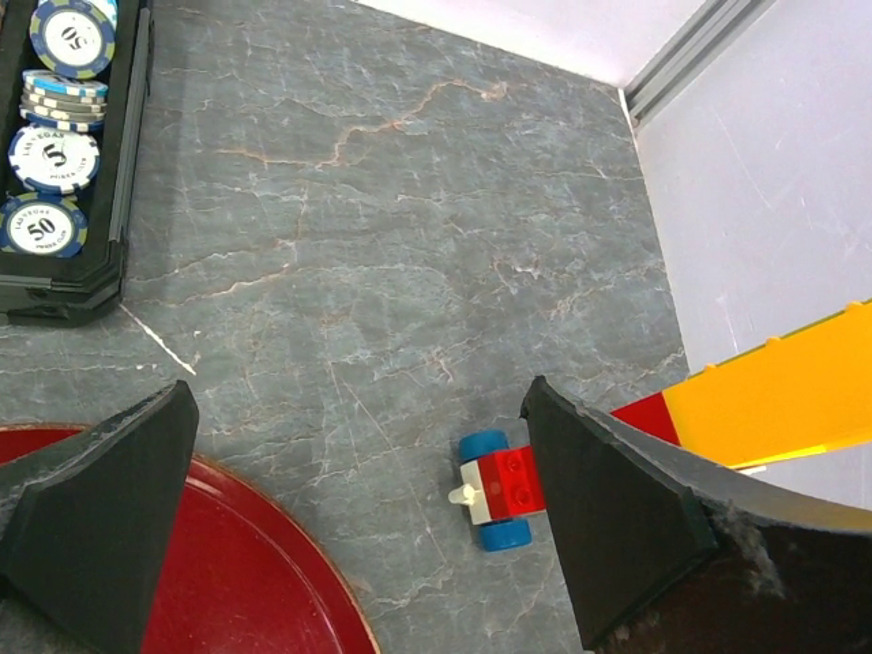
whats the distance to the red-yellow block tower at [801, 375] from the gripper fingers
Reply in plain English.
The red-yellow block tower at [801, 375] is located 132 millimeters from the end effector's fingertips.
